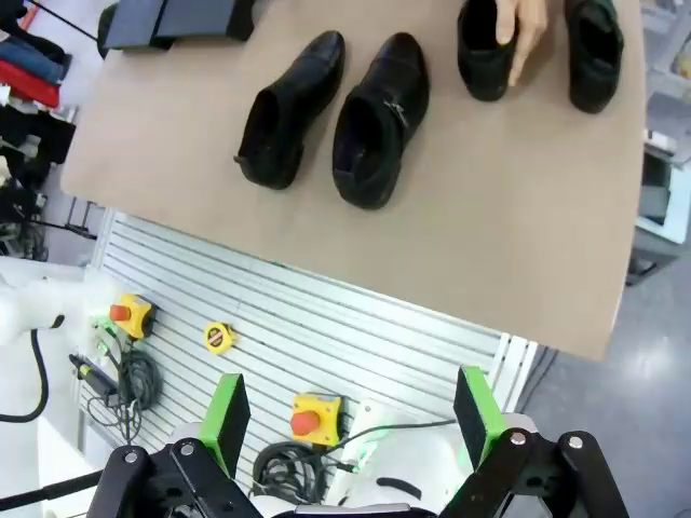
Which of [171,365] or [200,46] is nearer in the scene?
[200,46]

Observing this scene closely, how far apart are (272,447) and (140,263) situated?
1.687ft

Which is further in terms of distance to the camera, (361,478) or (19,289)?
(19,289)

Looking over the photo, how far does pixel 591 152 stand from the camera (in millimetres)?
396

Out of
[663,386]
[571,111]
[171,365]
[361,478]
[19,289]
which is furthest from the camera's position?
[663,386]

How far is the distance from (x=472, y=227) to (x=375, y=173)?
13.4 centimetres

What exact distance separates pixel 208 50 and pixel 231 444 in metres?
0.710

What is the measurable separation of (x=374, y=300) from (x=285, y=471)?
0.361m

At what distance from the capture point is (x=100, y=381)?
32.64 inches

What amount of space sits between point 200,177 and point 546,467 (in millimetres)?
625

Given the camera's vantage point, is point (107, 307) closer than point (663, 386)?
Yes

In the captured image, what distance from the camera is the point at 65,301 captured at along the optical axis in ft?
2.338

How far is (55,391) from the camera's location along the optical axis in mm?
877

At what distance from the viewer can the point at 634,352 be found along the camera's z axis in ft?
3.656

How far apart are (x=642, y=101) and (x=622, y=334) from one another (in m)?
1.078

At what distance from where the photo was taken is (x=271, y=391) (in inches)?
27.39

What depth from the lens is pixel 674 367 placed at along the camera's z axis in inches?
40.91

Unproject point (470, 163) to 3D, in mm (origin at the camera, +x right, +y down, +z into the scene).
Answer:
(153, -126, 451)

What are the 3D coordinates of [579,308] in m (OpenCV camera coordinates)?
(0.272, 0.048, 0.399)

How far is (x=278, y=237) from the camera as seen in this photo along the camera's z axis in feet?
1.784

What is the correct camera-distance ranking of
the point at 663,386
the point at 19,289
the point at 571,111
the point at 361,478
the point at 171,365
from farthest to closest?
the point at 663,386 > the point at 171,365 > the point at 19,289 > the point at 361,478 > the point at 571,111

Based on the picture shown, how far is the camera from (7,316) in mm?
552

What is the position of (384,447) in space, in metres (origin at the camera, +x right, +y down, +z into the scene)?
(0.063, 0.286, 0.577)
